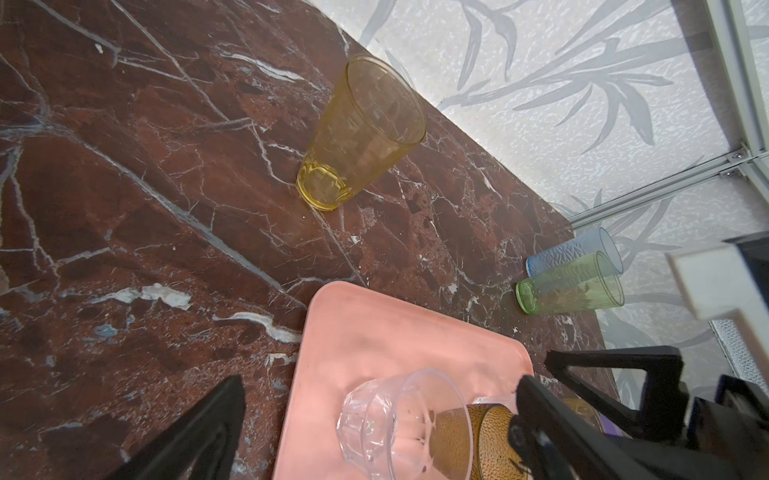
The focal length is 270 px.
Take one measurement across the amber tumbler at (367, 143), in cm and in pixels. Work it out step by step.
Physical span: about 7.4 cm
Edge pixels: (320, 120), (399, 159)
Span in pixels = sqrt((399 - 320)^2 + (159 - 120)^2) = 88 px
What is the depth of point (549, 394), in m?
0.083
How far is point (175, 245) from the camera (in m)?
0.220
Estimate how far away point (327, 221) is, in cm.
31.6
